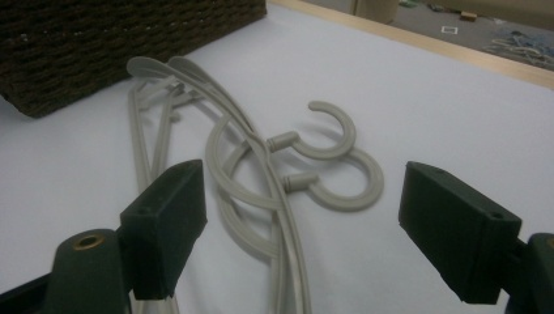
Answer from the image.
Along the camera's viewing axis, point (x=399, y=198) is 8.8 in out.
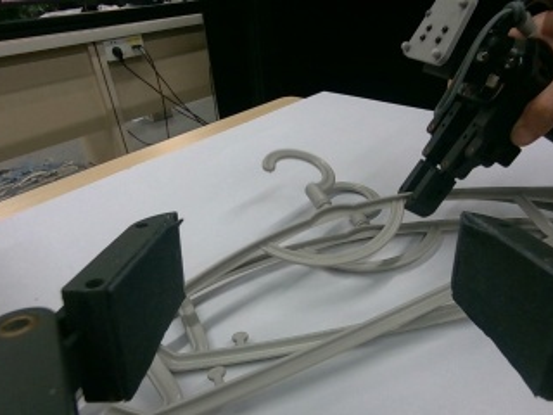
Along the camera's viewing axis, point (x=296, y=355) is 8.0 in out.
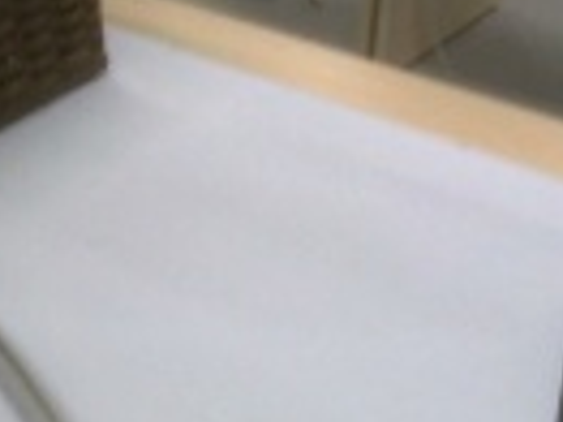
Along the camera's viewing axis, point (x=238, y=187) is 17.9 in out.
